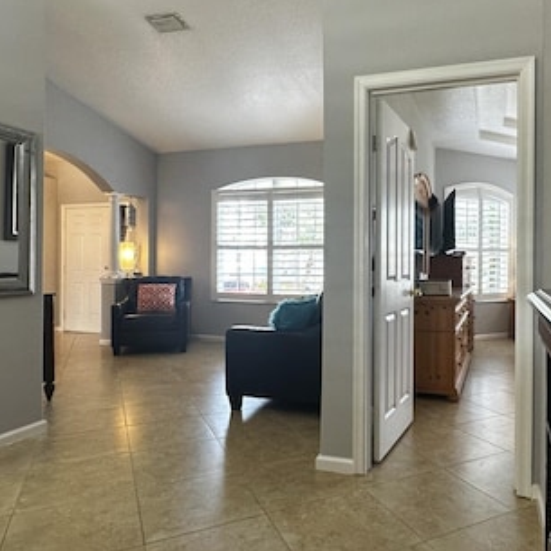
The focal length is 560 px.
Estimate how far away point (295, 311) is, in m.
4.22
